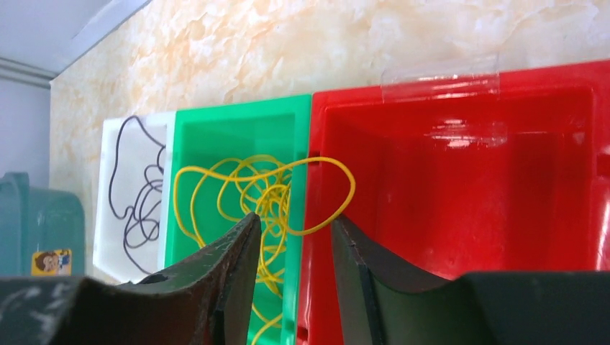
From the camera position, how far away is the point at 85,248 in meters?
0.484

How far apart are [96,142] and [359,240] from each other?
1.712 feet

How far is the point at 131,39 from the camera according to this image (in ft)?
1.440

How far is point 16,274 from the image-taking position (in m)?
0.407

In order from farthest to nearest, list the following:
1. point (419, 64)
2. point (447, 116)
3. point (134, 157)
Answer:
1. point (134, 157)
2. point (419, 64)
3. point (447, 116)

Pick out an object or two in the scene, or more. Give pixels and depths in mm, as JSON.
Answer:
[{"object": "red bin", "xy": [460, 195], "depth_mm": 190}]

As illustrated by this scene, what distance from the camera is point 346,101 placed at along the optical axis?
0.151m

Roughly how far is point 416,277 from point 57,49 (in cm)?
74.5

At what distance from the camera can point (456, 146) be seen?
19.2cm

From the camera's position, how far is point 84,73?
0.527 meters

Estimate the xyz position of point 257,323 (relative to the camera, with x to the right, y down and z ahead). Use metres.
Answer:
(-0.036, 0.110, 0.229)

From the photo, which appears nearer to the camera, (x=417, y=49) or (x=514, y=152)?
(x=514, y=152)

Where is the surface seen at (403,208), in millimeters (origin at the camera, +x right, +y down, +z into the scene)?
(66, 22, 208)

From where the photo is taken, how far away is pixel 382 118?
0.543 feet

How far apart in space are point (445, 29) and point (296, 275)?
18.1cm

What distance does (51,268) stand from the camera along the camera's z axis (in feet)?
1.431

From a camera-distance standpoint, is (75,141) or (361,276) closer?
(361,276)

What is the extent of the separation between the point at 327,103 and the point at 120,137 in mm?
213
